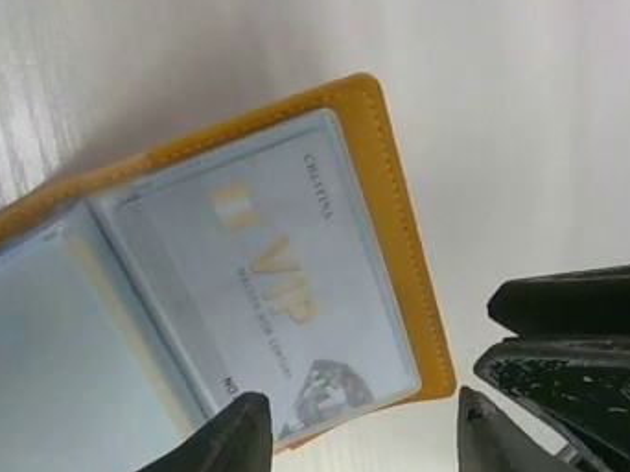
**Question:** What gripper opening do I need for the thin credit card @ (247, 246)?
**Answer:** 6.2 cm

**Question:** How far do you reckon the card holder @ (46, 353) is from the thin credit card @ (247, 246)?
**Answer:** 5.5 cm

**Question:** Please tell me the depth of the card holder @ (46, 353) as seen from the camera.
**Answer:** 17.1 cm

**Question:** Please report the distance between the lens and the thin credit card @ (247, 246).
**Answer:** 18.7 cm

